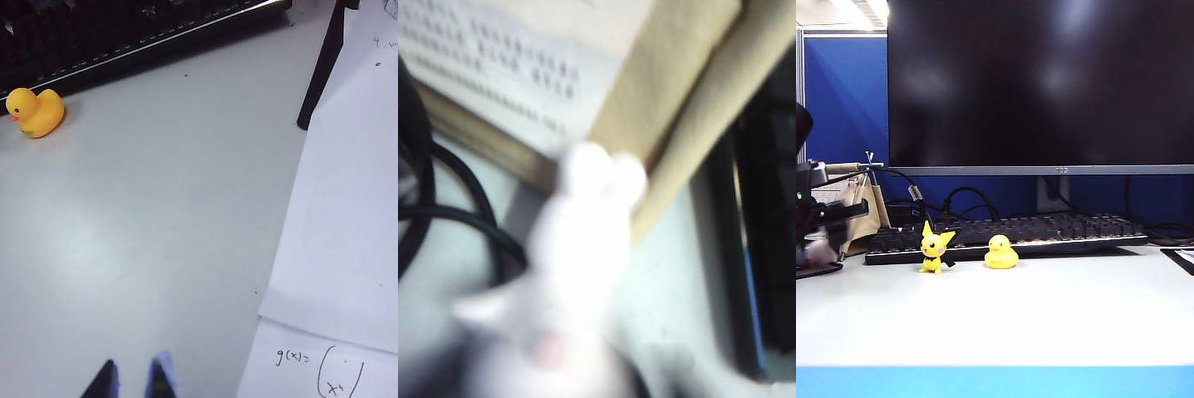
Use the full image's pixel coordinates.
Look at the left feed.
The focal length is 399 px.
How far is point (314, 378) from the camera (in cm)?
16.6
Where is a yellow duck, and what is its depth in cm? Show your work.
Pixel: (37, 109)
Endpoints: (17, 122), (56, 93)
Apparent size = √((56 − 17)² + (122 − 93)²) = 49 px
Actual size ≈ 4.5 cm
Depth = focal length × actual size ÷ apparent size = 399 × 4.5 ÷ 49 = 36.6 cm
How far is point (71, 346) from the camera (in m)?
0.216
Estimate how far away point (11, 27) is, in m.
0.471
